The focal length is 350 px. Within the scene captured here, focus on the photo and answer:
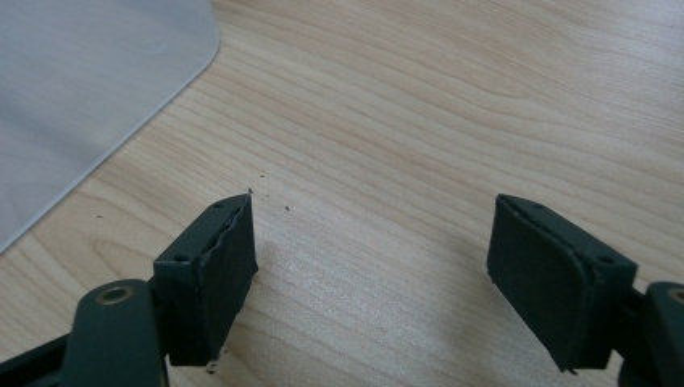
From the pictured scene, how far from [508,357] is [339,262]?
0.180 ft

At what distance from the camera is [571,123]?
140mm

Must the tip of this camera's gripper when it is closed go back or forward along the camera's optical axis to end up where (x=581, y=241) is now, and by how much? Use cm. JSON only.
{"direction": "back", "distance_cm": 4.5}

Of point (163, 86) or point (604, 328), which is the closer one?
point (604, 328)

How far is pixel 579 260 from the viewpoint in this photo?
0.209 feet

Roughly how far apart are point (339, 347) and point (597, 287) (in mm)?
64

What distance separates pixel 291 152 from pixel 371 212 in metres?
0.037

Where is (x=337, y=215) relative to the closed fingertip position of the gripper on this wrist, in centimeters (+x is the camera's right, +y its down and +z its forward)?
(-1.0, 0.1, 0.5)

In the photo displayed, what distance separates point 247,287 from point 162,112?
0.274 feet

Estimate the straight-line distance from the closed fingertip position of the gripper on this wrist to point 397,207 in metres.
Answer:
0.013

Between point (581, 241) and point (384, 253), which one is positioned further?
point (384, 253)

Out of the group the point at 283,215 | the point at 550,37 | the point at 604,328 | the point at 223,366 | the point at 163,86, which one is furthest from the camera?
the point at 550,37

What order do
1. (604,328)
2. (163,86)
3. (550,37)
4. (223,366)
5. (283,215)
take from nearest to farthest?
(604,328) → (223,366) → (283,215) → (163,86) → (550,37)

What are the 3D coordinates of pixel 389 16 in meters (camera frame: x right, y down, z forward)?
(0.023, -0.085, 0.169)

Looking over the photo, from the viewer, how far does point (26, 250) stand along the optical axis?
108 millimetres

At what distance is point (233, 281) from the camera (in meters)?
0.075

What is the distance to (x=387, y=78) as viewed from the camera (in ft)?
0.488

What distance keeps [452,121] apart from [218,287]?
109mm

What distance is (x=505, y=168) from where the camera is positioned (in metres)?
0.128

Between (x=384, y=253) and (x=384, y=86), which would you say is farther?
(x=384, y=86)

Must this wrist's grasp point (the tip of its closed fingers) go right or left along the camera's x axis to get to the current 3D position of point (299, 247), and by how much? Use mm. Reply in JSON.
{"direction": "left", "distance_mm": 22}

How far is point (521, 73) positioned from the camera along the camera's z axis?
0.153 m

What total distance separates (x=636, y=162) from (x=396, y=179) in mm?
93

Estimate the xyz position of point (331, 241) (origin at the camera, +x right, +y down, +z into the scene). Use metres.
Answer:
(-0.003, 0.015, 0.113)

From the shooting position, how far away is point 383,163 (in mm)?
128

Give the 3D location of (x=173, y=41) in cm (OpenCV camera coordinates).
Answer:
(-7.4, -6.7, 15.3)

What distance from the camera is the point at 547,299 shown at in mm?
71
